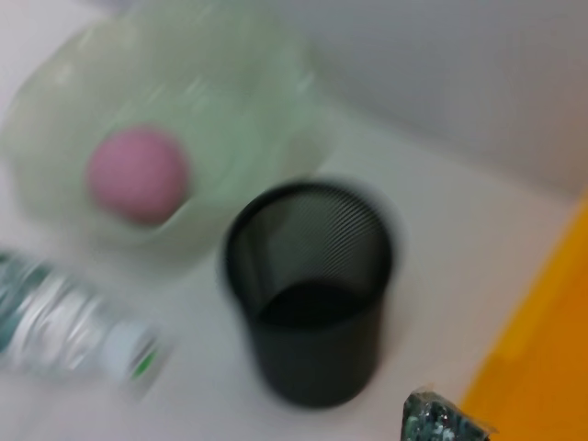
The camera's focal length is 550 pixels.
### Quick check: width of the white cap?
1. 2.1 inches
2. 1.2 inches
3. 7.4 inches
4. 4.0 inches
2

### Can you tell how far the bottle is from the camera?
1. 25.5 inches
2. 12.4 inches
2

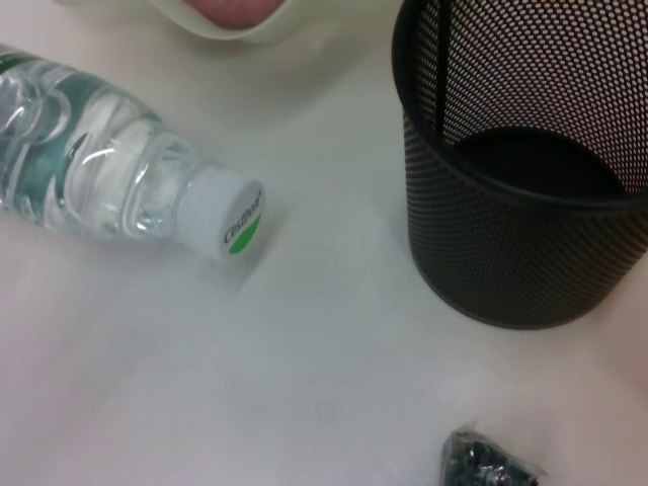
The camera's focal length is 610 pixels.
### Can you tell how far the bottle at pixel [93, 166] is from the camera?
1. 8.3 inches
2. 20.0 inches
3. 12.9 inches
1

